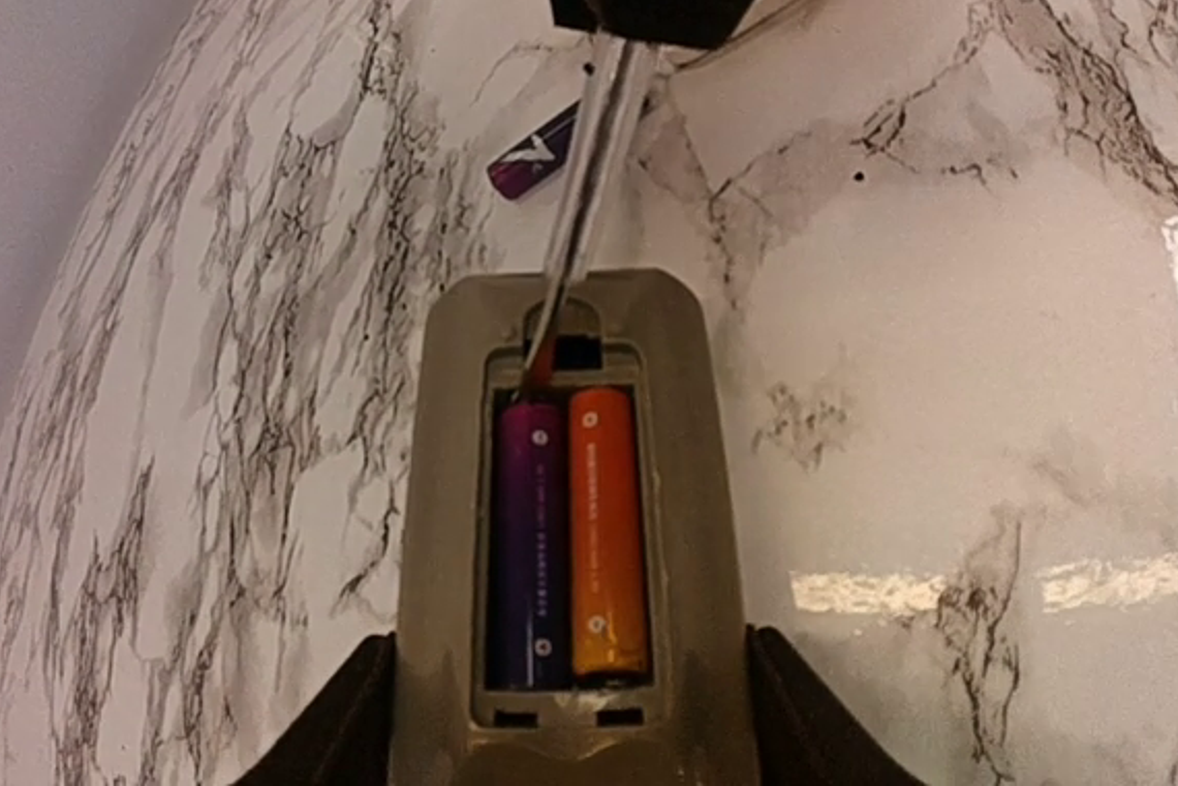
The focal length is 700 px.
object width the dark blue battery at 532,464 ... 0.01 metres
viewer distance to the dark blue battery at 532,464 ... 0.10 metres
